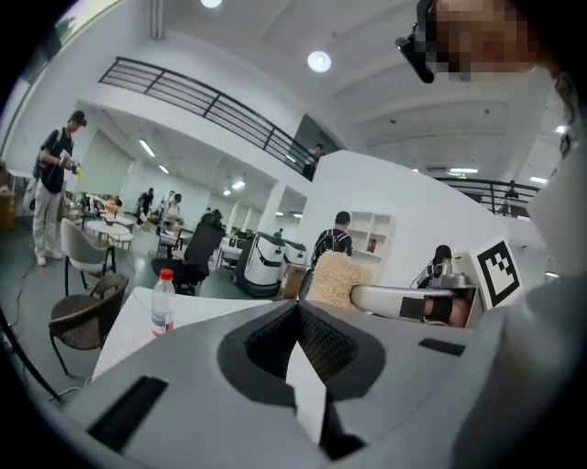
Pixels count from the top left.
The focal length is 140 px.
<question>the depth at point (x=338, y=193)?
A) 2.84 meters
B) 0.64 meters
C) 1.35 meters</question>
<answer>A</answer>
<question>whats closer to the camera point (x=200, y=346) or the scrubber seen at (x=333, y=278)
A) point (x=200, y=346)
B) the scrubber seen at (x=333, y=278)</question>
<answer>A</answer>
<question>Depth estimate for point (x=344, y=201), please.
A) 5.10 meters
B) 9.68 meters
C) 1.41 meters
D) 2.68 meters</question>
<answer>D</answer>
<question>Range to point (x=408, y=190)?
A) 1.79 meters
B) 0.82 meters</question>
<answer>A</answer>
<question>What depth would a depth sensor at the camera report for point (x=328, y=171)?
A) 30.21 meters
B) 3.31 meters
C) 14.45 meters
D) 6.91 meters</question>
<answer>B</answer>
